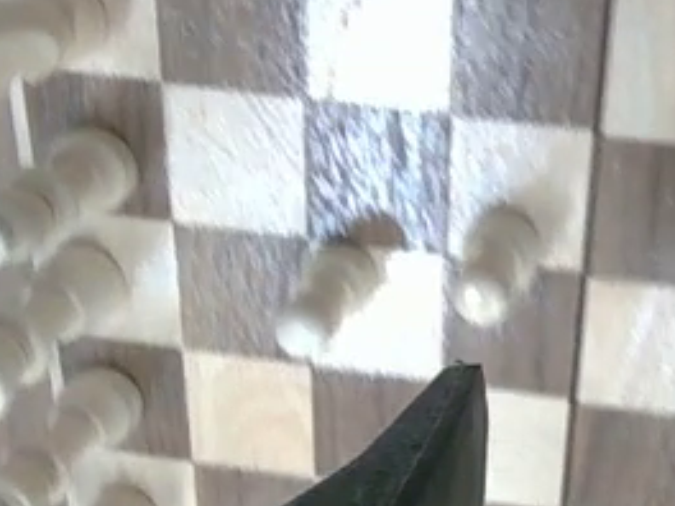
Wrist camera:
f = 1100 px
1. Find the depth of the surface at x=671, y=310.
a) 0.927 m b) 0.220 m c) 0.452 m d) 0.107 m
b
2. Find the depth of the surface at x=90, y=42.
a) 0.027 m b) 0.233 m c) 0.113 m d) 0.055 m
b
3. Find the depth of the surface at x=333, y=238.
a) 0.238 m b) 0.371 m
a
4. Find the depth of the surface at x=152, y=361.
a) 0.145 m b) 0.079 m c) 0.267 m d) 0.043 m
c
